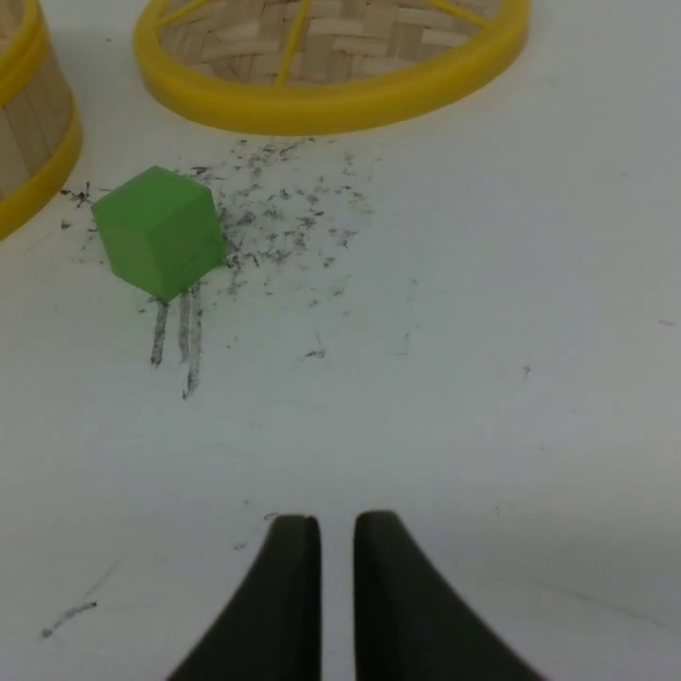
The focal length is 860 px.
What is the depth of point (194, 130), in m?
0.430
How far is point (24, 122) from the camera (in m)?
0.374
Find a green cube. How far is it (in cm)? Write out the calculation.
Location: (155, 216)
Edge pixels: (130, 180), (193, 283)
Apparent size = sqrt((193 - 130)**2 + (283 - 180)**2) = 121 px
Physical size ~ 4.7 cm
Depth = focal length * physical size / apparent size = 860 * 4.7 / 121 = 33.4 cm
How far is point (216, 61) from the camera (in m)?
0.434
